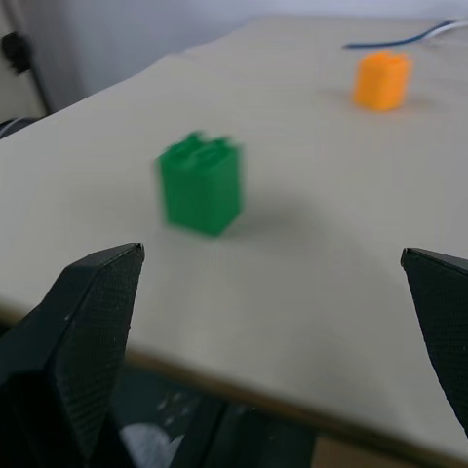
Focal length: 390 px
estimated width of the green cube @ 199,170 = 38 millimeters.
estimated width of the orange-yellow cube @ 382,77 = 43 millimeters.
